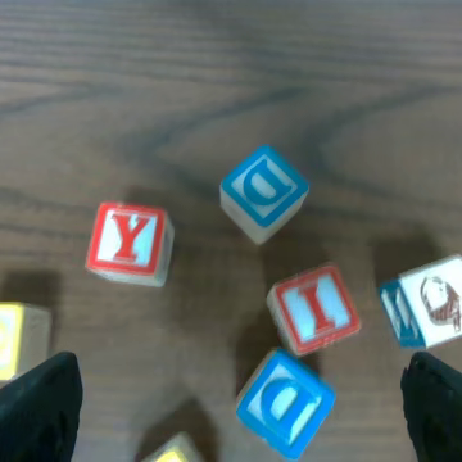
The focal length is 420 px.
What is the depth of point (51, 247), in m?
0.205
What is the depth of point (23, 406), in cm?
7.2
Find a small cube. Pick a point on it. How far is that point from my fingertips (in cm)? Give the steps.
Where the fingertips would meet: at (235, 378), depth ~ 9.5 cm
Small cube: at (436, 312), depth ~ 17.2 cm
Forward = object depth - fingertip depth = 17.2 - 9.5 = 7.7 cm
Right of the fingertips ~ 8.3 cm
Down from the fingertips ~ 0.0 cm
Distance = sqrt(forward**2 + right**2 + down**2) = sqrt(7.7**2 + 8.3**2 + 0.0**2) = 11.3 cm
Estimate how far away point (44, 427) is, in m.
0.079
